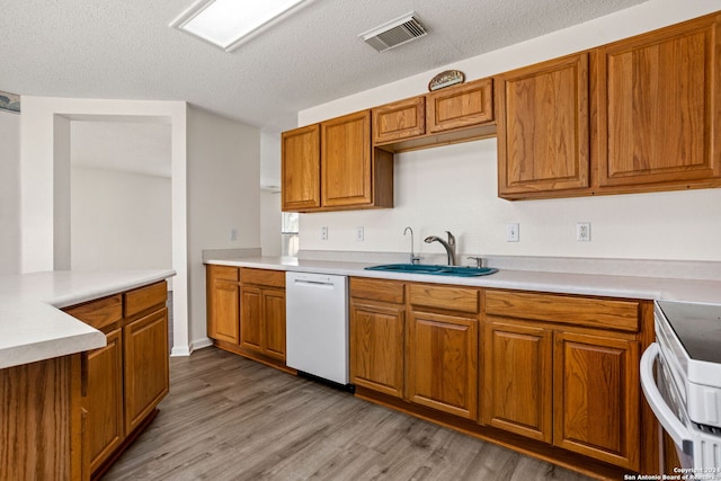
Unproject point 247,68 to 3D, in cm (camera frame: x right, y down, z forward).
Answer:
(-86, -131, 266)

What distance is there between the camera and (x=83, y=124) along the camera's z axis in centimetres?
404

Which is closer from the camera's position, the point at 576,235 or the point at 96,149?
the point at 576,235

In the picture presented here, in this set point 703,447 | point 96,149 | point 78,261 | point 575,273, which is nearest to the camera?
point 703,447

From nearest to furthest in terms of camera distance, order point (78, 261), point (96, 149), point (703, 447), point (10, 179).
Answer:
point (703, 447), point (10, 179), point (96, 149), point (78, 261)

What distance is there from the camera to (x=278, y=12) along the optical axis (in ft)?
6.55

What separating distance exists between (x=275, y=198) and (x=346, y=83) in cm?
731

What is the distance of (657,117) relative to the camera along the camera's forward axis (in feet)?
5.51

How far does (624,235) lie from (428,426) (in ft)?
5.19

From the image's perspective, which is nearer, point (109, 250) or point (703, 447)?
point (703, 447)

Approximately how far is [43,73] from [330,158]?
2.30m

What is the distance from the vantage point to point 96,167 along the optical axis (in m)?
6.27

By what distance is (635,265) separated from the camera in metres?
1.95

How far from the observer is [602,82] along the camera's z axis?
1.80 metres

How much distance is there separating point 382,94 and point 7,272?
3609 millimetres

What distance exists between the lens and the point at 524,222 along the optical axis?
2.31 meters

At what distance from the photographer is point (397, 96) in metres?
2.91

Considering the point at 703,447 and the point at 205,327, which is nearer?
the point at 703,447

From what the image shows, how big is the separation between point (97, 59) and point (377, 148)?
2.12 m

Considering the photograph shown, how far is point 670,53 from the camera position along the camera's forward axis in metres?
1.65

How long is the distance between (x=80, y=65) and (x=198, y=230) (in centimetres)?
158

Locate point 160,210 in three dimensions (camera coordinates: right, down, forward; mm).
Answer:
(-4156, -632, 7258)

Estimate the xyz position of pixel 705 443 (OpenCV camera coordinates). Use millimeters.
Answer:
(664, 390, 671)
